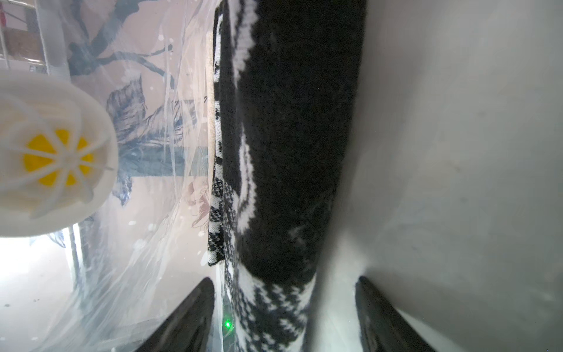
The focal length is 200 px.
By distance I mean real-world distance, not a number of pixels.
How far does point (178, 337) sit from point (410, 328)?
0.243 feet

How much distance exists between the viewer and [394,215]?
0.077 m

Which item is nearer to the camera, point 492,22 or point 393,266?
point 492,22

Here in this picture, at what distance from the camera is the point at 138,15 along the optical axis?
0.455 m

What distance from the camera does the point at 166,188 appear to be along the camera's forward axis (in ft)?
1.896

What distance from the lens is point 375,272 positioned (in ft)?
0.281

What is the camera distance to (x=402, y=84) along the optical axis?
7.1 centimetres

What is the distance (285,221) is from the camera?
85 millimetres

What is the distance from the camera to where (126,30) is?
17.90 inches

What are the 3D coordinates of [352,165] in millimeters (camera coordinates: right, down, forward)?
(34, -4, 94)

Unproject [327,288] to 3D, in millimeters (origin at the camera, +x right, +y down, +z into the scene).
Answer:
(27, 62, 115)

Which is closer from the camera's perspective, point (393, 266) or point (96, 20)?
point (393, 266)

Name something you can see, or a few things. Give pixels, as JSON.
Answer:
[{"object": "scarf", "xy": [289, 152]}]

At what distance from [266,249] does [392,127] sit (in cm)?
7.0

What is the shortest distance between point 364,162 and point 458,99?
3.7cm

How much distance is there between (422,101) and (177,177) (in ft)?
2.051

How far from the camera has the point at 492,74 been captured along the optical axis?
0.051 metres

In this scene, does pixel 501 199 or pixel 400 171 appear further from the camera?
pixel 400 171
